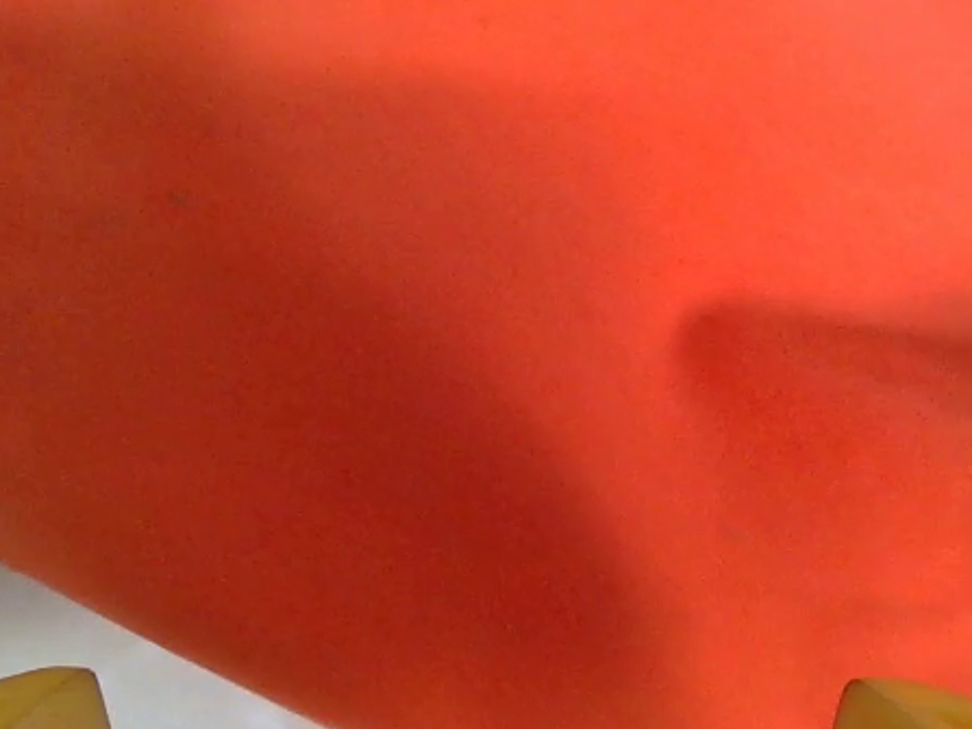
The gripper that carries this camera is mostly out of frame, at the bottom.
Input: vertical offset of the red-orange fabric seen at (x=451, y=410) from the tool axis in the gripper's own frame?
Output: 13 mm up
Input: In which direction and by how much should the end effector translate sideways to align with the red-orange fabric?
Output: 3 mm left
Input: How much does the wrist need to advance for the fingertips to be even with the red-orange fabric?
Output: 50 mm
